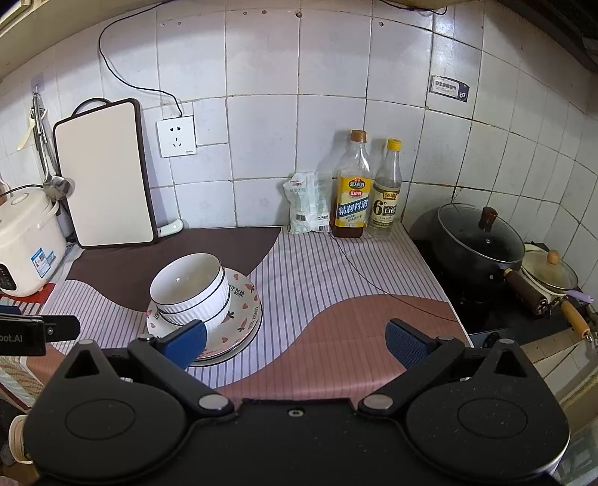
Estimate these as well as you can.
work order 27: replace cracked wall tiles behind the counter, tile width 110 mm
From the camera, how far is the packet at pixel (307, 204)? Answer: 25.0 inches
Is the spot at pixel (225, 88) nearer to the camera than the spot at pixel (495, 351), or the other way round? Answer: the spot at pixel (495, 351)
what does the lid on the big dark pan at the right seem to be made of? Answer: glass, with a metal rim
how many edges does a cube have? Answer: 12 edges
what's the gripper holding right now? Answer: nothing, it's empty
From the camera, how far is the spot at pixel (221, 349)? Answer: 14.7 inches
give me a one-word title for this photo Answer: kitchen
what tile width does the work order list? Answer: 110 mm
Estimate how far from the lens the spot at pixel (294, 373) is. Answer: 15.5 inches
